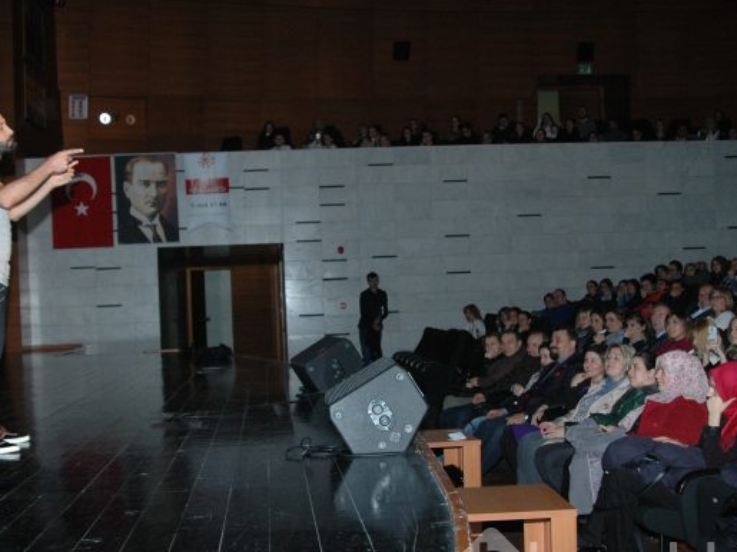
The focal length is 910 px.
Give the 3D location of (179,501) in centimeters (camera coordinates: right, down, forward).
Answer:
(-66, 79, 317)

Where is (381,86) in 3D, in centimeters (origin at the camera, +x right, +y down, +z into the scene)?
(21, -315, 1507)

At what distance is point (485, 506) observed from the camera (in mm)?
3297

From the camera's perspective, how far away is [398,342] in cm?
1299

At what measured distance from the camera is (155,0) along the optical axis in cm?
1441

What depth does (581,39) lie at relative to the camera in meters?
15.3

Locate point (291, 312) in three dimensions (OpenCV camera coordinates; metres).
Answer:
(-1.12, 0.53, 13.04)

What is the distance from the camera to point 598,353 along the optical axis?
533 centimetres

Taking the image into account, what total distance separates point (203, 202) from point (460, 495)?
1015 cm

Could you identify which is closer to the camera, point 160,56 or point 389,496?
point 389,496

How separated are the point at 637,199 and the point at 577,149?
3.75ft

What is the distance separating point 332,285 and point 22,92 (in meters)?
4.90

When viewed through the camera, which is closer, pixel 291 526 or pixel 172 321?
pixel 291 526

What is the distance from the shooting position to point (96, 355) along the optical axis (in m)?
11.5

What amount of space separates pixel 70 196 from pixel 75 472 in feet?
32.7

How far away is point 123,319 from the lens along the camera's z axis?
1297 centimetres

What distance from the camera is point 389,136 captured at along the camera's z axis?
15050mm

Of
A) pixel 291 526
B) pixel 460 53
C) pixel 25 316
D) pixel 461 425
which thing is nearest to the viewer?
pixel 291 526

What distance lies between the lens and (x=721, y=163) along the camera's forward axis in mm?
13412

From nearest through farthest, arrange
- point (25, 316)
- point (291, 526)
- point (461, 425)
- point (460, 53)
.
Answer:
point (291, 526) → point (461, 425) → point (25, 316) → point (460, 53)

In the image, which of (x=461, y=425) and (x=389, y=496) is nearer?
(x=389, y=496)

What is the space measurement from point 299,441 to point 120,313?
9163 millimetres

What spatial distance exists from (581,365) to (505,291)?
23.9 ft
